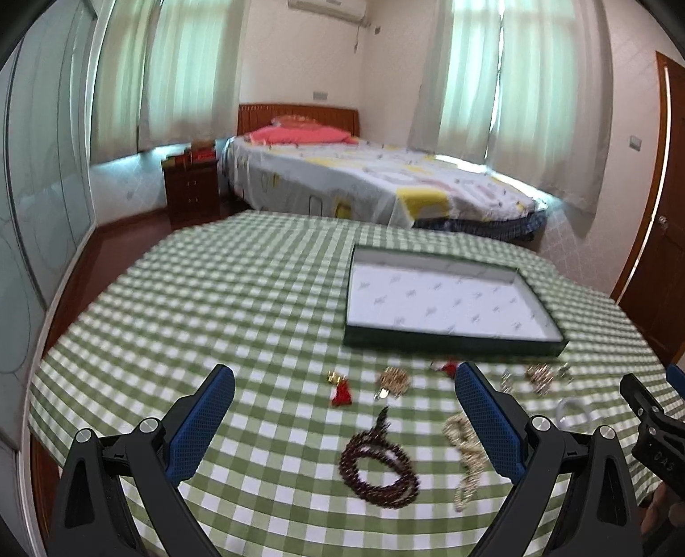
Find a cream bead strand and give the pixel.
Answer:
(465, 452)

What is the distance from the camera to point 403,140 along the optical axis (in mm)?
2377

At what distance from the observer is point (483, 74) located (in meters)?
1.403

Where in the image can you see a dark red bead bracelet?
(380, 467)

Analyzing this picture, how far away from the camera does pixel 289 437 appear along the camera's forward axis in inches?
8.32

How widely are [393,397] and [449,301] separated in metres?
0.213

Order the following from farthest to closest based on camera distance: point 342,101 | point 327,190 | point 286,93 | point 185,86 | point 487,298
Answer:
point 342,101 > point 286,93 > point 185,86 > point 327,190 > point 487,298

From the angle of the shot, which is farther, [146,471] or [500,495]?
[500,495]

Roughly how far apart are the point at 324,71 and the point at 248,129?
1.088 meters

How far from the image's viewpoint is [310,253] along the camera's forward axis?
1.690ft

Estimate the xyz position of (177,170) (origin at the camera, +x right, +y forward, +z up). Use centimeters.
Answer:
(-127.9, 172.5, 84.7)

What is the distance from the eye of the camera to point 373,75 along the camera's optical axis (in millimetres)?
2385

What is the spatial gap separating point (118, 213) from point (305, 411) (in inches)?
104.25

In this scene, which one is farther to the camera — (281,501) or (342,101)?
(342,101)

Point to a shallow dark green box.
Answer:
(453, 342)

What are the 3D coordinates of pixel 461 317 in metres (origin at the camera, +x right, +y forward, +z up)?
(0.176, 0.378, -0.057)

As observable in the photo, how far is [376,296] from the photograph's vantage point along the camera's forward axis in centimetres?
40.7

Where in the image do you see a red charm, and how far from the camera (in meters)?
[342,394], 0.253 meters

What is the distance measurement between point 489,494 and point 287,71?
10.112ft

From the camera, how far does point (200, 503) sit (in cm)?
14.1

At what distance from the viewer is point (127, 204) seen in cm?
184.1
